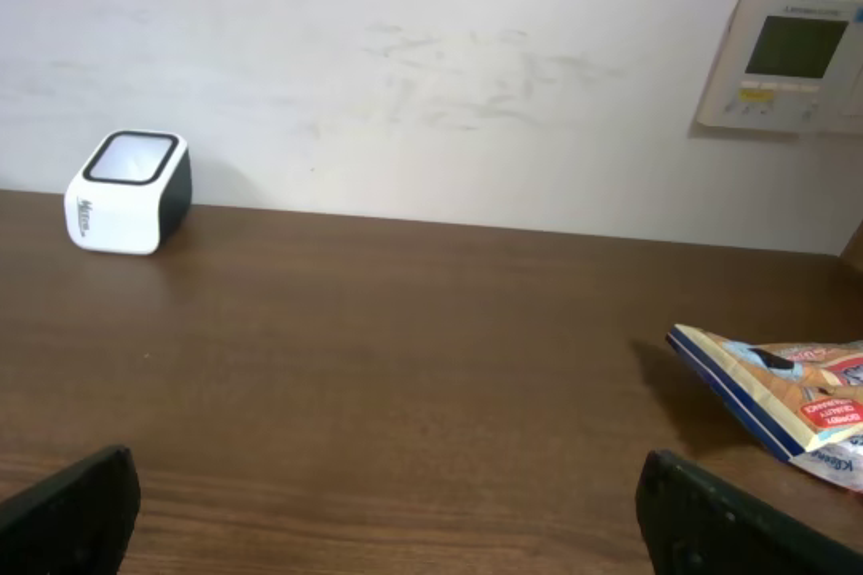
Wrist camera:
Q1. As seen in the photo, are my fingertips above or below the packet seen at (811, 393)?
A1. below

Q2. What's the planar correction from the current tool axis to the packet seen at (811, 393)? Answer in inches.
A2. 9.0 right, 3.8 down

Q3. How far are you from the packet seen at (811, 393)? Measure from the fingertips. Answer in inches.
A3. 11.6

